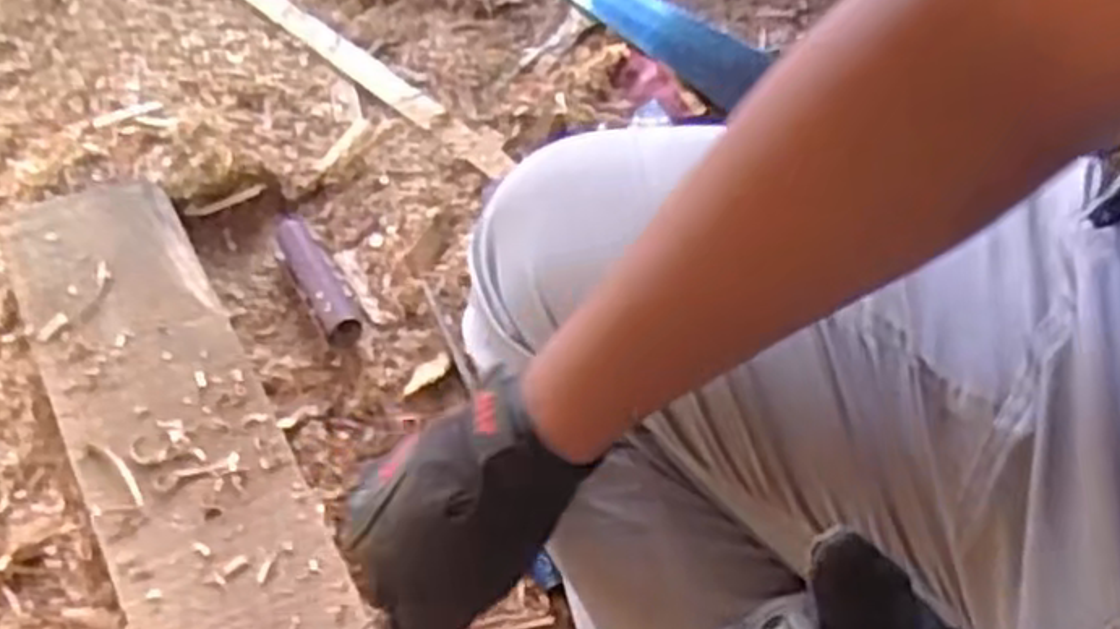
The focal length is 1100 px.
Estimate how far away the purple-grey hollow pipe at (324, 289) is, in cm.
76.4
